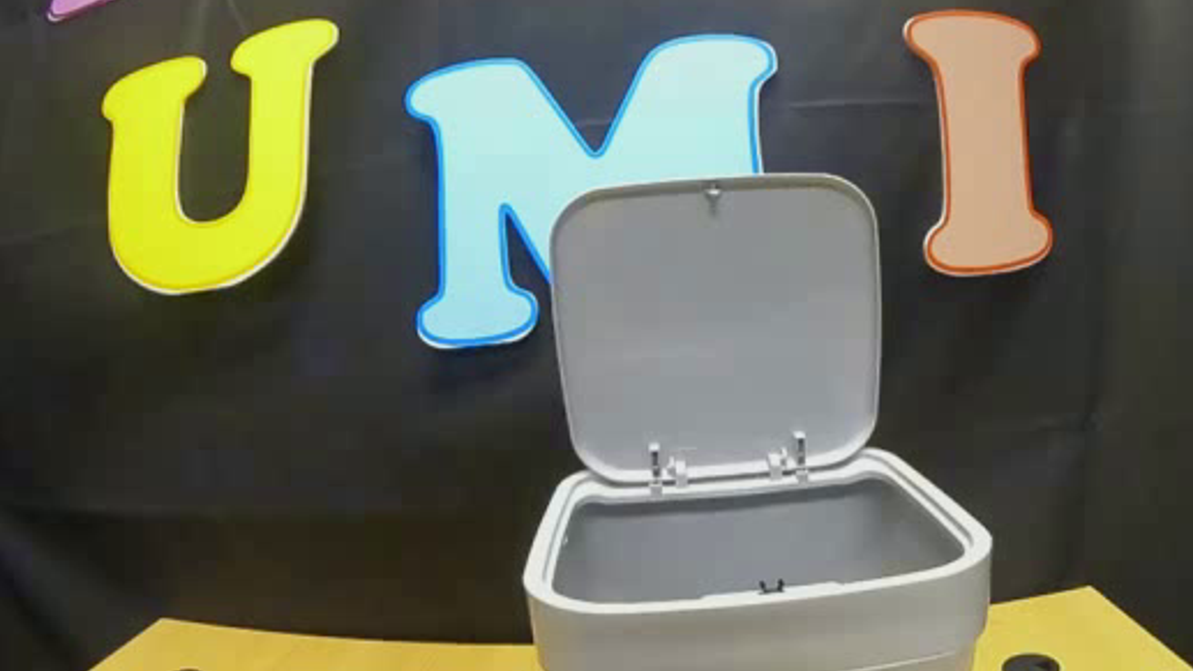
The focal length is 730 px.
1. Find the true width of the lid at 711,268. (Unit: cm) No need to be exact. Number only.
19
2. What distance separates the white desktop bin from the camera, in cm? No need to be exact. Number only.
46
